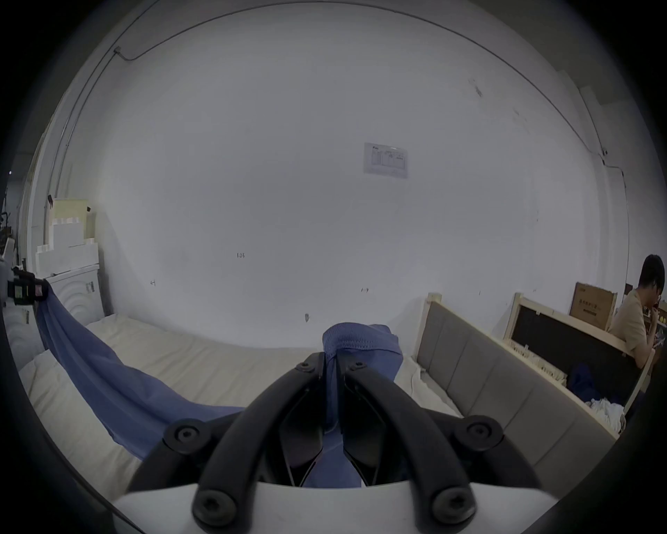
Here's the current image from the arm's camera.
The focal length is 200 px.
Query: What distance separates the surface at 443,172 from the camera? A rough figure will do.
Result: Approx. 87 cm.
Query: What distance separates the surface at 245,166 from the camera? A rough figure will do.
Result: Approx. 82 cm.
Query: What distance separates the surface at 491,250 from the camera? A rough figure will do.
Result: Approx. 95 cm.
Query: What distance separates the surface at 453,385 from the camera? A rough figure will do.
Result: Approx. 55 cm.
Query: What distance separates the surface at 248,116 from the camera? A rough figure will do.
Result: Approx. 77 cm.
